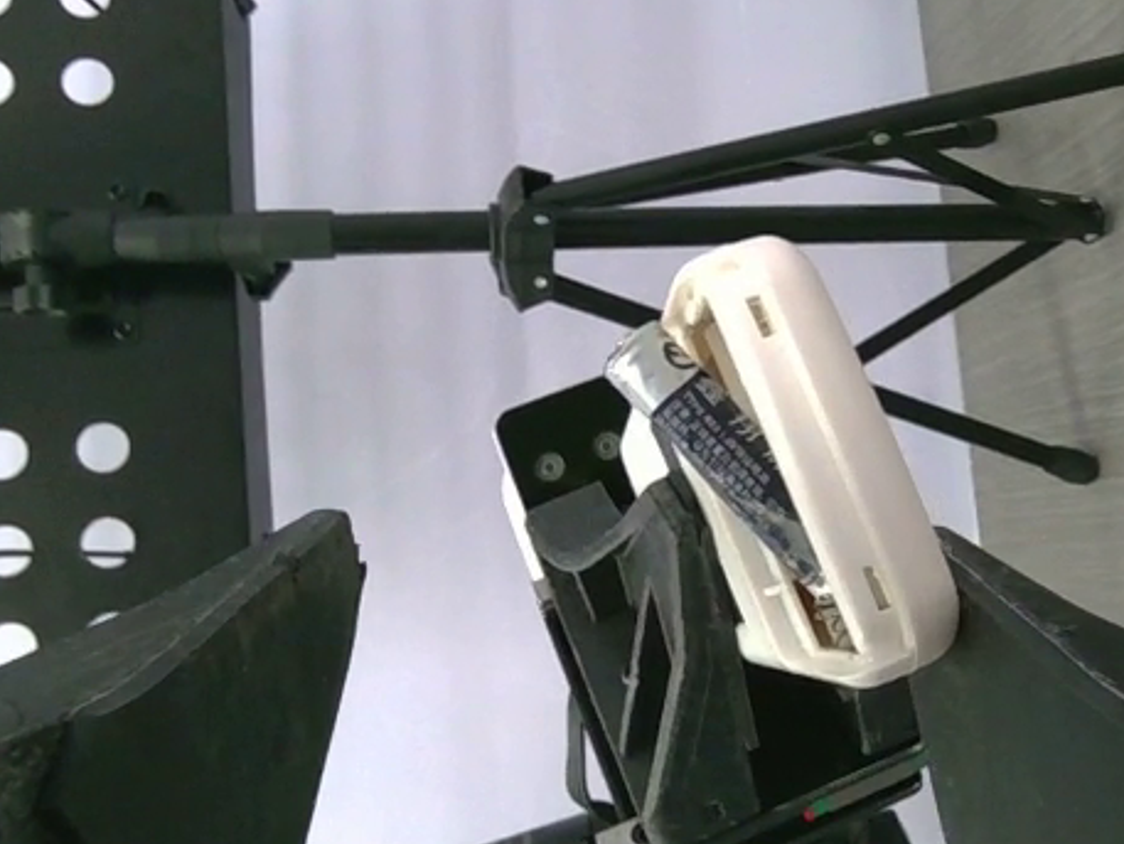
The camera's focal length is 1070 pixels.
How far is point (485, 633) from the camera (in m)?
0.697
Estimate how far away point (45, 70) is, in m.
0.489
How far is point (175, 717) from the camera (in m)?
0.096
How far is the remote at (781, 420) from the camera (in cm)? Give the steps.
Real size ≈ 5.2 cm
Endpoints: (724, 246), (870, 685)
Apparent size = √((870 − 724)² + (685 − 246)²) = 463 px
Depth = focal length × real size / apparent size = 1070 × 5.2 / 463 = 12.0 cm
